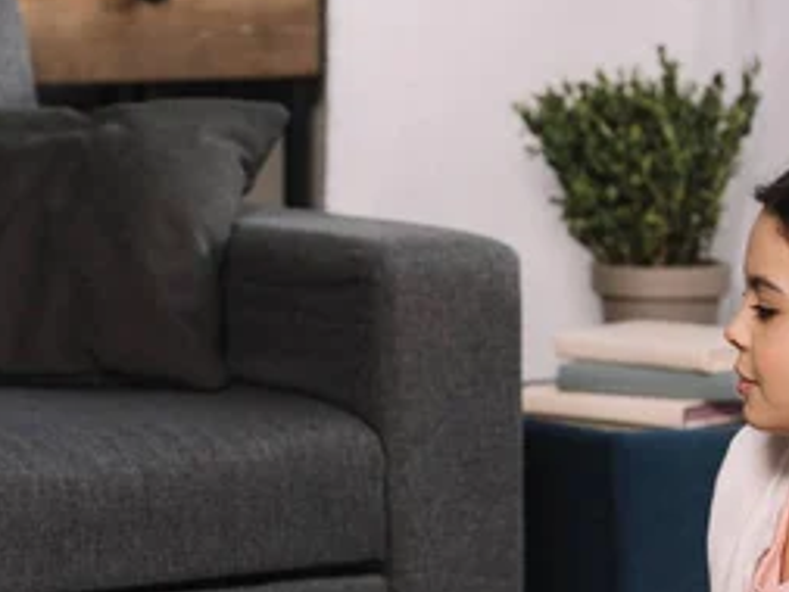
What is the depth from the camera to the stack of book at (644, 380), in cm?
343.8
